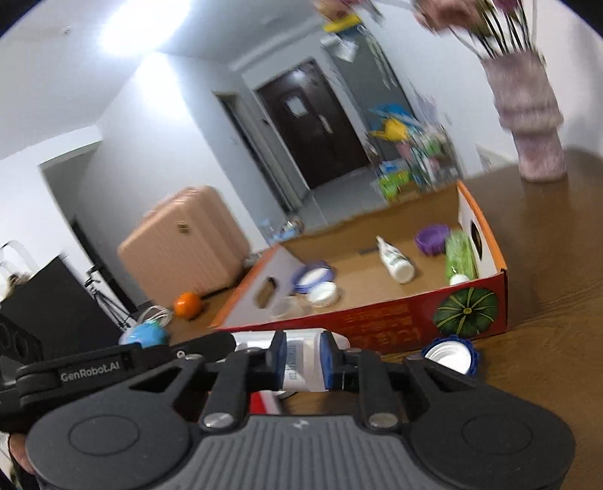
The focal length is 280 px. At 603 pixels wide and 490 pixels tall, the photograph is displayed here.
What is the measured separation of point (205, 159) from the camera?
2648 mm

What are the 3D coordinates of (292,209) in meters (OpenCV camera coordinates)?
(-0.149, -0.913, 4.143)

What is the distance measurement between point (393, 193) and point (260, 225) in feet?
4.846

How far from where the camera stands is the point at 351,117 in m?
4.095

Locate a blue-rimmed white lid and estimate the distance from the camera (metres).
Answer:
[450, 356], 0.196 metres

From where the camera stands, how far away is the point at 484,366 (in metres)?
0.193

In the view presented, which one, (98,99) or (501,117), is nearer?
(501,117)

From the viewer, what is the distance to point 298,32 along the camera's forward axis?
3.221 m

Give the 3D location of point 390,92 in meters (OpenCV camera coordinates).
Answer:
(0.910, -1.838, 2.374)

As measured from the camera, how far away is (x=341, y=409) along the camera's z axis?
0.236 metres

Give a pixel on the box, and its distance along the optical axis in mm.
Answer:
(396, 313), 228 mm

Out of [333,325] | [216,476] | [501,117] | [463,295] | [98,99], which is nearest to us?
[216,476]

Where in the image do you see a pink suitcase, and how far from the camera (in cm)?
(181, 241), 58.6 cm

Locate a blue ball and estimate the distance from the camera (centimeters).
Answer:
(145, 335), 52.1 centimeters

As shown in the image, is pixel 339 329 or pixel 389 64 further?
pixel 389 64

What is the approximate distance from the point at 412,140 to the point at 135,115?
2.944 meters

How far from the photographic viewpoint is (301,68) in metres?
3.774

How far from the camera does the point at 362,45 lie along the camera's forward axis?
7.056 ft

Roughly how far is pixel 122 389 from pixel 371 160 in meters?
4.653

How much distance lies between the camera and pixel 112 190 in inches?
118.90

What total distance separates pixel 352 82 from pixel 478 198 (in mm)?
2695
